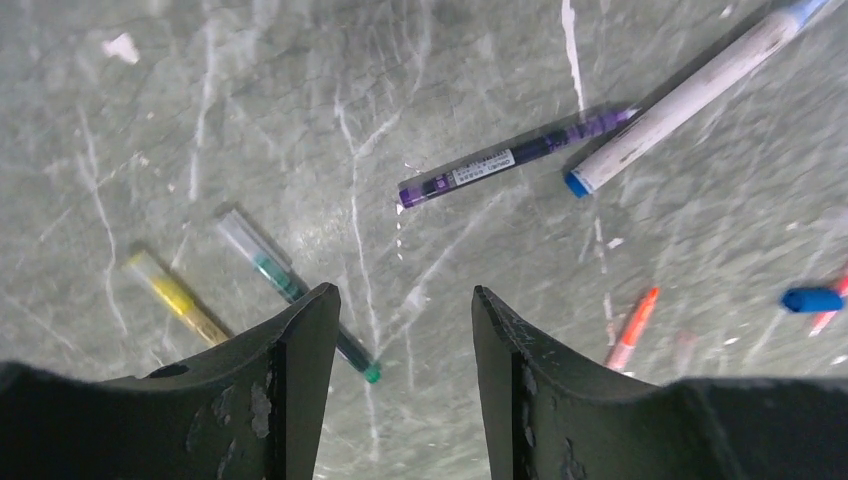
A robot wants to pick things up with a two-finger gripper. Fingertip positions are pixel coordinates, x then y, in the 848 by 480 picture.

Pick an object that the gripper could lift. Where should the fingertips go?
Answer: [[339, 368], [379, 347]]

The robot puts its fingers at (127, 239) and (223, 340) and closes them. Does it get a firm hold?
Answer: Yes

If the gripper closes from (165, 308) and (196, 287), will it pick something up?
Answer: Yes

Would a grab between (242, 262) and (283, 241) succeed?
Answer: Yes

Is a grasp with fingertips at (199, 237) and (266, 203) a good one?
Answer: No

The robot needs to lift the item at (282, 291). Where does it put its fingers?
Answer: [[233, 270], [294, 235]]

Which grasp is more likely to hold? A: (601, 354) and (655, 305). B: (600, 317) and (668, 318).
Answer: B

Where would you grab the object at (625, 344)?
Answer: [[612, 321], [653, 322]]

